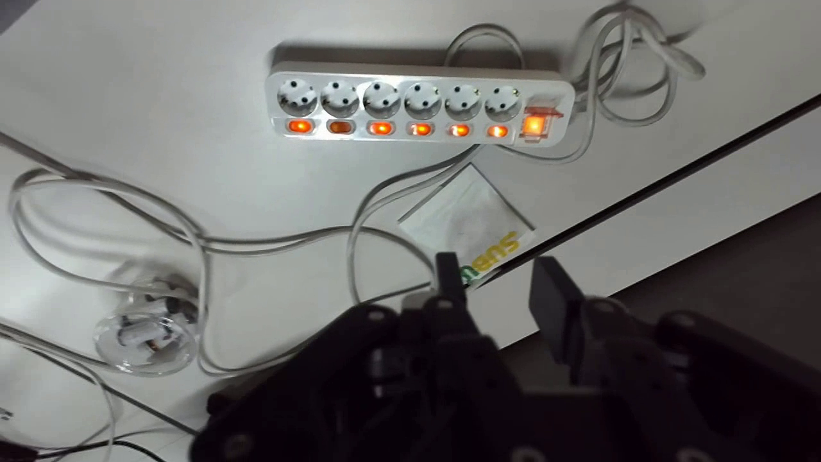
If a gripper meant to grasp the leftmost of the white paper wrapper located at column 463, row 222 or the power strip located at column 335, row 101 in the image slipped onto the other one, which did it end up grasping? the white paper wrapper
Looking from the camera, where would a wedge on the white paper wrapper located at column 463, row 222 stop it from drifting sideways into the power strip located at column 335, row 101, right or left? left
